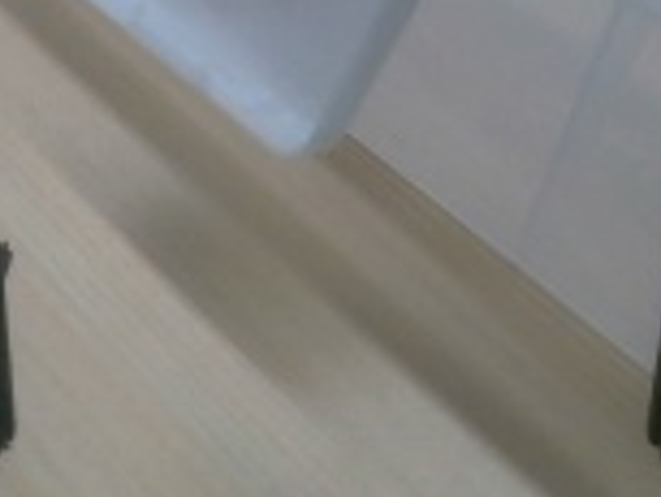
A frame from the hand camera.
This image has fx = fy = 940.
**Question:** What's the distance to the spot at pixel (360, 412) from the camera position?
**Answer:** 0.193 m.

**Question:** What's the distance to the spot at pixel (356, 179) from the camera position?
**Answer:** 0.220 m.

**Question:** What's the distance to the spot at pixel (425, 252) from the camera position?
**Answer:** 0.211 m.

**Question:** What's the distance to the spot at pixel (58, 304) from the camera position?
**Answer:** 0.201 m.

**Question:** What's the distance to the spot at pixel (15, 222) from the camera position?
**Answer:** 0.210 m.

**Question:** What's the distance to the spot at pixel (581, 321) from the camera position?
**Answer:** 0.205 m.

